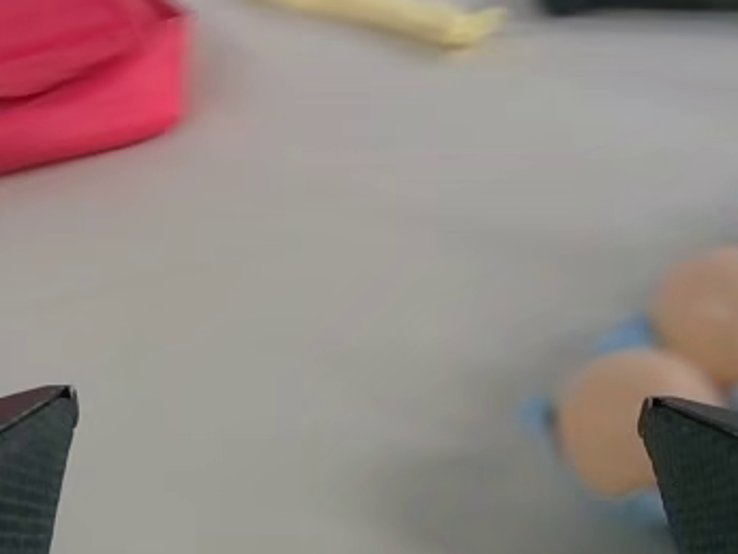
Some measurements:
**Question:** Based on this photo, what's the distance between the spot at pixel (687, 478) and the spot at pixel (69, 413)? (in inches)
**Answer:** 2.8

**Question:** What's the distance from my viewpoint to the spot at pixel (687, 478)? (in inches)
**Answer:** 3.7

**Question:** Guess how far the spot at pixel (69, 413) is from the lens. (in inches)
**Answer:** 3.8

